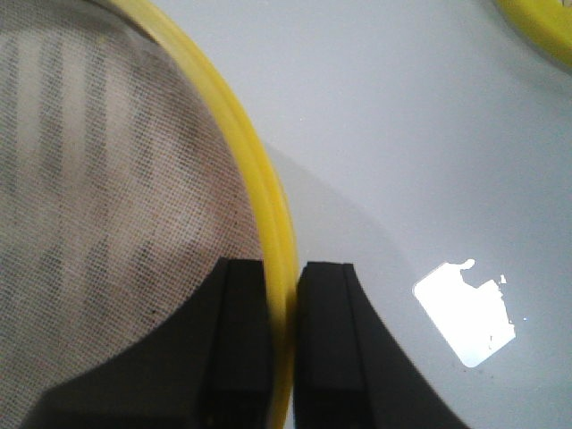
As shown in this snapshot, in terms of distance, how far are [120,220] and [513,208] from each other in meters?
0.208

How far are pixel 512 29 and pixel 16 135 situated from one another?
267mm

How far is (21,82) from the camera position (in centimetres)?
16.7

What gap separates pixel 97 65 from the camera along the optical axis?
163mm

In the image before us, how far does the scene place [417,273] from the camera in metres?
0.244

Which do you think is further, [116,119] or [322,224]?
[322,224]

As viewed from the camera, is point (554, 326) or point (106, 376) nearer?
point (106, 376)

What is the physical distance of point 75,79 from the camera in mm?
165

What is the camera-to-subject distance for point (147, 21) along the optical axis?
126mm

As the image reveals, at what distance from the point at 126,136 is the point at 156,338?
10.8 cm

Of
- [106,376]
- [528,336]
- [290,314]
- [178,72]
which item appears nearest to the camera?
[106,376]

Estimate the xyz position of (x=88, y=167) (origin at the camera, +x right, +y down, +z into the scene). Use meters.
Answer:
(-0.075, -0.010, 0.166)

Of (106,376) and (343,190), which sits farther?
(343,190)

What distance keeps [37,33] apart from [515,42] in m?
0.250

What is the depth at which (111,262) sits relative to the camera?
0.531 ft

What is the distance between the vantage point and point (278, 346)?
96 millimetres

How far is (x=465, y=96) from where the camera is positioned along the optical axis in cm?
25.7

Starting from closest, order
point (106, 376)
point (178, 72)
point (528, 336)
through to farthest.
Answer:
point (106, 376), point (178, 72), point (528, 336)

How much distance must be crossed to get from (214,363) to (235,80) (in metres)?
0.208

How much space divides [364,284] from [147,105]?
0.490 ft

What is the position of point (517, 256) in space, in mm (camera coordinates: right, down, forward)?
(128, 35, 246)

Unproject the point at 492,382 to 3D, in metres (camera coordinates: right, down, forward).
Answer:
(0.110, 0.101, 0.237)

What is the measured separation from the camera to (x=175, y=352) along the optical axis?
0.070 m
